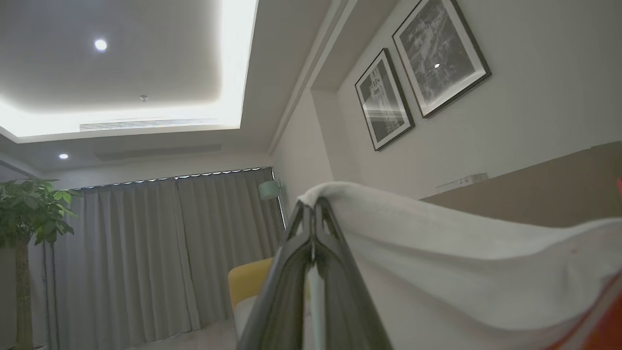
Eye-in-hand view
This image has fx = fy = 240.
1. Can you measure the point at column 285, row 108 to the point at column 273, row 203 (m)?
1.537 meters.
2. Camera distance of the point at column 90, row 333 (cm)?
253.4 centimeters.
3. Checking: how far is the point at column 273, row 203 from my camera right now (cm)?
373.3 centimeters.
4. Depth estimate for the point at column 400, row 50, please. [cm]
153.1 centimeters.
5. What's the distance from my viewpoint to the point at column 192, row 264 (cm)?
311.7 centimeters.
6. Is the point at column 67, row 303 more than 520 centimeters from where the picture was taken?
No.
